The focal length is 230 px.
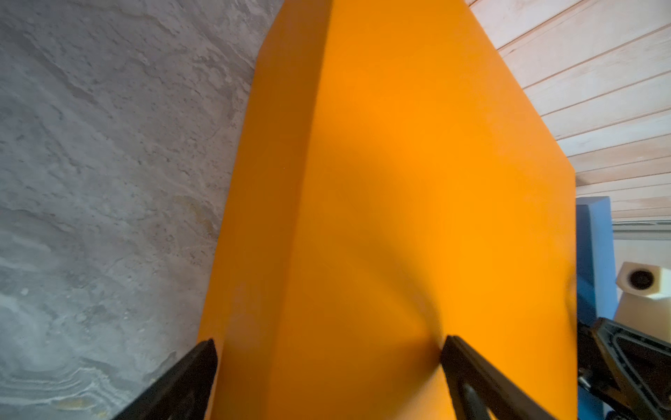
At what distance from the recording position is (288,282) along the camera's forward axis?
0.06 m

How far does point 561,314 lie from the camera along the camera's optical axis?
0.18 m

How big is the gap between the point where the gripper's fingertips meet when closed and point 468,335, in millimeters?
59

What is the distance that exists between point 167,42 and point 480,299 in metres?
0.22

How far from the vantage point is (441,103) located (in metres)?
0.10

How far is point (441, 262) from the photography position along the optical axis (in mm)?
95

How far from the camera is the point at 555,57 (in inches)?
9.97

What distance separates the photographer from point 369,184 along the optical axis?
79 mm

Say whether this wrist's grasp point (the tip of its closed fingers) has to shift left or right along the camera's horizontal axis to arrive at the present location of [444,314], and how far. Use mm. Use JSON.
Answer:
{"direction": "right", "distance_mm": 45}

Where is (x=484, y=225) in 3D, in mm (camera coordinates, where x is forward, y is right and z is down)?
(116, 76, 6)

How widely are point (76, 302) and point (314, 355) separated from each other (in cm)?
13.6

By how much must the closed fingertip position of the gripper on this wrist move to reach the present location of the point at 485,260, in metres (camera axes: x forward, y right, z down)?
(0.019, 0.075, -0.029)

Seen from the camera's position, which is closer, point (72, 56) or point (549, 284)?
point (72, 56)

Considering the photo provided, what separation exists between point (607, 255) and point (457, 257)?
0.39m

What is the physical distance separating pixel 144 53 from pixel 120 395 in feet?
0.59

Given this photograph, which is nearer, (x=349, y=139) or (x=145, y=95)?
(x=349, y=139)

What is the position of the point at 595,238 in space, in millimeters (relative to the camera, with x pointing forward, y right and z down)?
(308, 347, 30)

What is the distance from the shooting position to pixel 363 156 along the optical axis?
0.08 meters

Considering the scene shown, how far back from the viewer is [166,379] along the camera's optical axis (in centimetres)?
7.2

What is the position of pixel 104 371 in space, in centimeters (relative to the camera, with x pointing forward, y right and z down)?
(12.3, -11.9, 7.7)

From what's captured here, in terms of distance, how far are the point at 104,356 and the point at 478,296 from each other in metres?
0.19

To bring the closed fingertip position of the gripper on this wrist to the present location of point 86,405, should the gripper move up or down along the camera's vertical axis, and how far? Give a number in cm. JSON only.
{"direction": "down", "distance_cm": 4.0}

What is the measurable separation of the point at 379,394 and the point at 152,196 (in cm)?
15.0

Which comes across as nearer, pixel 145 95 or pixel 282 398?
pixel 282 398

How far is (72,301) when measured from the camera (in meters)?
0.12

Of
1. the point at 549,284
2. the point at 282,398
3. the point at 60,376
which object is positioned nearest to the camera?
the point at 282,398

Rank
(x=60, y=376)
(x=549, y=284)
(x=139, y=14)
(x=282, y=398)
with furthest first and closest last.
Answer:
(x=549, y=284), (x=139, y=14), (x=60, y=376), (x=282, y=398)
